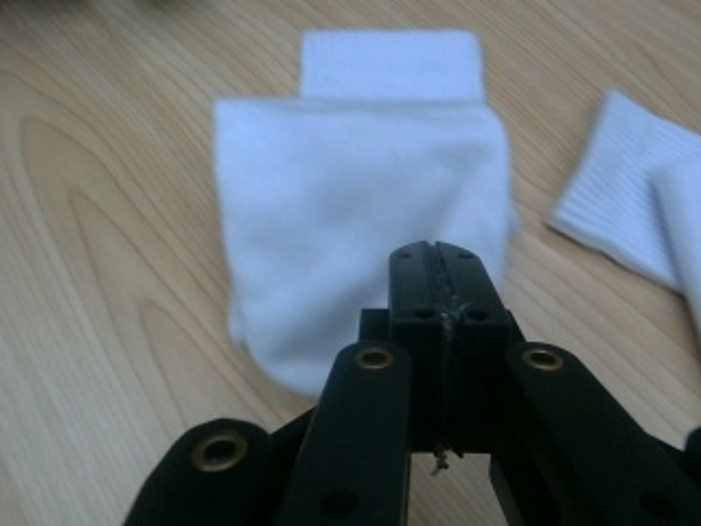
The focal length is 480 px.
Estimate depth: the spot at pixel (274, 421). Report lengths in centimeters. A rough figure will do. About 13 cm.
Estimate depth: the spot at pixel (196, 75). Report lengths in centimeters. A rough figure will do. About 19 cm.
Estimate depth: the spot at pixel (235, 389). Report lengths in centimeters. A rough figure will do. About 13 cm.
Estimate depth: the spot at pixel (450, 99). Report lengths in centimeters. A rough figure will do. About 19 cm.
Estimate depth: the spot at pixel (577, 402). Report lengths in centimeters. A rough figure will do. About 6 cm.
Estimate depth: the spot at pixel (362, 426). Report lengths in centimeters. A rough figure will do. About 6 cm.
